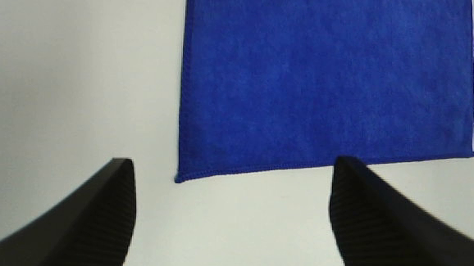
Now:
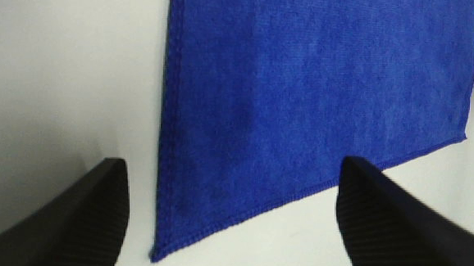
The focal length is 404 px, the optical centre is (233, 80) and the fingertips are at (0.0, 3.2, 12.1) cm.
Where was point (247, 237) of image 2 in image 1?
[242, 186]
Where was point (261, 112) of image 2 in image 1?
[247, 105]
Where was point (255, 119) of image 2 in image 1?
[243, 109]
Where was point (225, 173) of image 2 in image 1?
[223, 139]
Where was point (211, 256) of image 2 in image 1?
[215, 190]
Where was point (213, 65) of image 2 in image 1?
[211, 74]
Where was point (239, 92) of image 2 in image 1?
[230, 91]
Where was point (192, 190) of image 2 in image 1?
[200, 144]
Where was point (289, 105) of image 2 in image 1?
[270, 103]
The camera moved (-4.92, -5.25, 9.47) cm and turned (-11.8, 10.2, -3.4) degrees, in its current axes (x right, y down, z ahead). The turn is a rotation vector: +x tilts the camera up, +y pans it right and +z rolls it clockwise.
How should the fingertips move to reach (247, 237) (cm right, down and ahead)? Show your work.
In image 1: (242, 186)
Lens distortion: small
Without the rotation = (242, 186) rotated by (11.8, -10.2, 3.4) degrees = (166, 99)
Shift in y = 99 - 237 = -138 px
Pixels from centre = 99 - 80 = 19 px
Depth = (focal length * move down - pixels from centre * move ahead) / shift = (404 * (-5.25) - 19 * 9.47) / (-138) = (-2121 - 179.93) / (-138) = -2300.93 / (-138) = 16.7 cm
Right of the camera = (x - centre x) * depth / focal length = (247 - 233) * 16.7 / 404 = 0.6 cm
Down from the camera = (y - centre y) * depth / focal length = (237 - 80) * 16.7 / 404 = 6.5 cm
From the fingertips = (right, down, depth) - fingertips = (0.6, 6.5, 16.7) - (0.0, 3.2, 12.1) = (0.6, 3.3, 4.6) cm
Between the fingers? no
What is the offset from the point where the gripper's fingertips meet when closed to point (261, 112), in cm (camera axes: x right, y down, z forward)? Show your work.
In image 1: (247, 105)
Lens distortion: small
Without the rotation = (247, 105) rotated by (11.8, -10.2, 3.4) degrees = (175, 20)
Shift in y = 20 - 112 = -92 px
Pixels from centre = 20 - 80 = -60 px
Depth = (focal length * move down - pixels from centre * move ahead) / shift = (404 * (-5.25) - (-60) * 9.47) / (-92) = (-2121 - (-568.2)) / (-92) = -1552.8 / (-92) = 16.9 cm
Right of the camera = (x - centre x) * depth / focal length = (261 - 233) * 16.9 / 404 = 1.2 cm
Down from the camera = (y - centre y) * depth / focal length = (112 - 80) * 16.9 / 404 = 1.3 cm
From the fingertips = (right, down, depth) - fingertips = (1.2, 1.3, 16.9) - (0.0, 3.2, 12.1) = (1.2, -1.9, 4.8) cm
Between the fingers? no
